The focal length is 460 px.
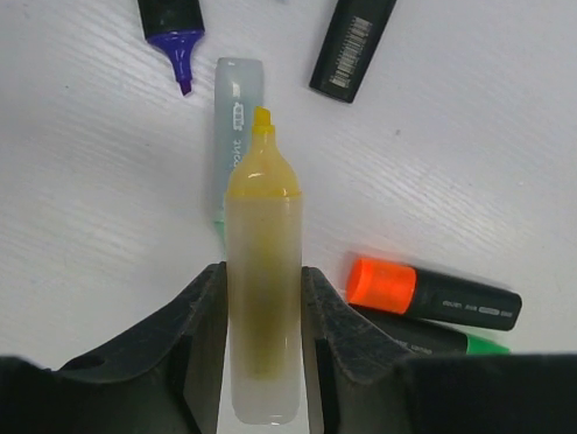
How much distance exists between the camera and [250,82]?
218 millimetres

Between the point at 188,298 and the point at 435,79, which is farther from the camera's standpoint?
the point at 435,79

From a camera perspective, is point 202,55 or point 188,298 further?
point 202,55

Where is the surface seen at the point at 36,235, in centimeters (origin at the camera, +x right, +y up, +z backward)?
(-12.5, -0.9, -22.4)

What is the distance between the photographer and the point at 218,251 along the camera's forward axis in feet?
0.789

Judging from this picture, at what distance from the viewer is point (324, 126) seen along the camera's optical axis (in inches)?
9.32

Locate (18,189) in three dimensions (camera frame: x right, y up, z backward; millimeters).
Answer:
(-131, 13, -219)

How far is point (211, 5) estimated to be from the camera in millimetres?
217

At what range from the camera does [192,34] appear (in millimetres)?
206

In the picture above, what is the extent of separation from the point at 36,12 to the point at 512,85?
240 mm

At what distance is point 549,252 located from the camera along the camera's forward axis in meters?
0.272

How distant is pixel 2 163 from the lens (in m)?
0.215

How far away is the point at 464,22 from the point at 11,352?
292mm

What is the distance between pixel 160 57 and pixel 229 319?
0.436 feet

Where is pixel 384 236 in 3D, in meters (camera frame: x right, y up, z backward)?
(0.053, -0.011, -0.254)

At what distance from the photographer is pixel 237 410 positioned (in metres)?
0.167

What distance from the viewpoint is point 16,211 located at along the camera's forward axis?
220 mm

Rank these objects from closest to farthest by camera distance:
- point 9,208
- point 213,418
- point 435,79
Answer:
point 213,418
point 9,208
point 435,79

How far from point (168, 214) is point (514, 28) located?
0.206 m

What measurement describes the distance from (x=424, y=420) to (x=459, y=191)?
24.2 centimetres

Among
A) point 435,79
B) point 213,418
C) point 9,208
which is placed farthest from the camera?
point 435,79

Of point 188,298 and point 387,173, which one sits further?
point 387,173

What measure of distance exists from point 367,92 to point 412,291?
10.7 centimetres
